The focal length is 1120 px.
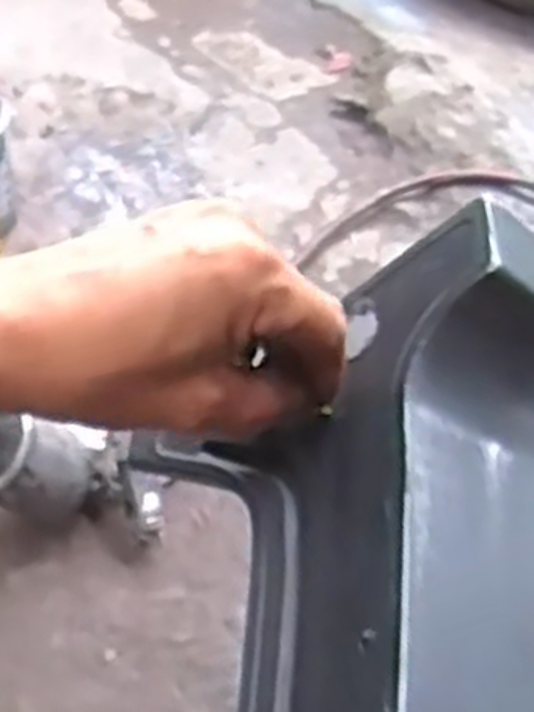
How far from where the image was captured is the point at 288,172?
3.867ft

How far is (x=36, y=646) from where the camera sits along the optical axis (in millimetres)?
821

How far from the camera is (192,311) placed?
362 mm

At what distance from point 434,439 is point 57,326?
136mm

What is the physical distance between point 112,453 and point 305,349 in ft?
1.667

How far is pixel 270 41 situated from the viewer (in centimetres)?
133.7

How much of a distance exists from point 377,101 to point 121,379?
926 millimetres

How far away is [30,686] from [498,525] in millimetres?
522

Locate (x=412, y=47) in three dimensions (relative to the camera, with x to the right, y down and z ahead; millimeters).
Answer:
(173, -367, 1315)

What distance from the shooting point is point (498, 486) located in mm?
384

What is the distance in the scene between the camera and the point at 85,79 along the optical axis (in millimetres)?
1249

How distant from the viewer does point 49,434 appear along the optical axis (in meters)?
0.791

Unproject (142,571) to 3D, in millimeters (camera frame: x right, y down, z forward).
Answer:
(-95, 162, 862)

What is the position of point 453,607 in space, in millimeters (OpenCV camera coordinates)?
(58, 78, 360)

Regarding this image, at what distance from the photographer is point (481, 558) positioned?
37.0 cm

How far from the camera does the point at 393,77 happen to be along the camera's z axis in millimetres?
1268
